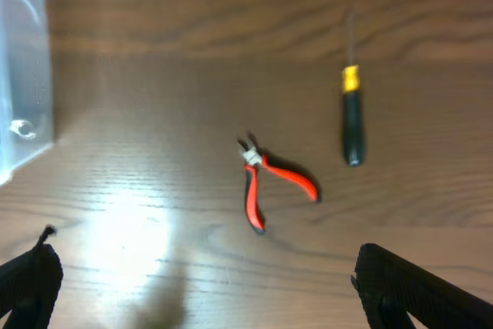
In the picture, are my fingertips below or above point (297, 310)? above
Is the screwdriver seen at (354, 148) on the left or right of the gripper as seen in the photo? right
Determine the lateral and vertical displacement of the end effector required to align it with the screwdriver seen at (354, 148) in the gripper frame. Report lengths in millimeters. right by 147 / down by 48
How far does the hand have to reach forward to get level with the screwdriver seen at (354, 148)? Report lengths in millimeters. 209
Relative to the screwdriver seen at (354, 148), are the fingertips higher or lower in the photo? lower
